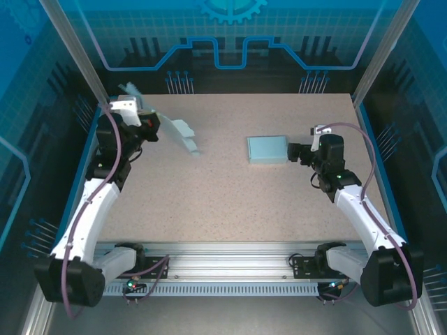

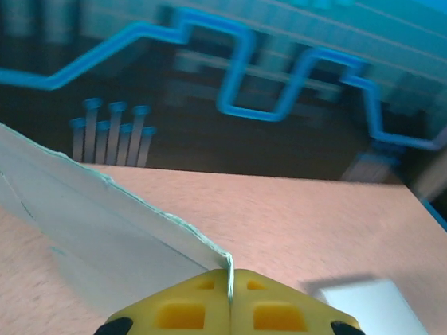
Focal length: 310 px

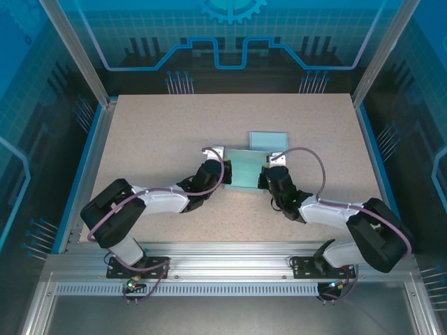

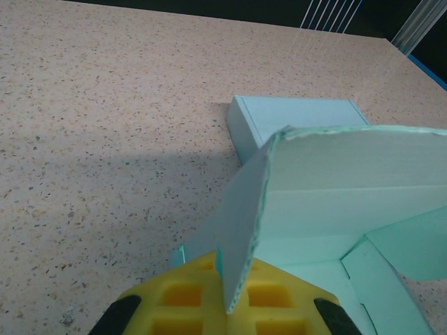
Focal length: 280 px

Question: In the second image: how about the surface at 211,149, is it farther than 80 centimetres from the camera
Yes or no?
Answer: no

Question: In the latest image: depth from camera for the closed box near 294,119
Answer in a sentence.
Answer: The closed box near 294,119 is at a depth of 27.7 centimetres.

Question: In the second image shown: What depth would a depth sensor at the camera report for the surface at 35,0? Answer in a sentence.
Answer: From the lens, the surface at 35,0 is about 38.0 centimetres away.

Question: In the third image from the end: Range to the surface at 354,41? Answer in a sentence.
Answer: Looking through the camera, the surface at 354,41 is about 52.3 centimetres away.

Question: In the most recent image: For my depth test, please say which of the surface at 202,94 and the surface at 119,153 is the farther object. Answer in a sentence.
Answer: From the camera's viewpoint, the farther of the surface at 202,94 and the surface at 119,153 is the surface at 202,94.

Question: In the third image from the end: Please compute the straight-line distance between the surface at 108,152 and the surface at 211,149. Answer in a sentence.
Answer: The straight-line distance between the surface at 108,152 and the surface at 211,149 is 18.8 centimetres.

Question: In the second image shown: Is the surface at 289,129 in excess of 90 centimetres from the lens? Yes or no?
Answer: no

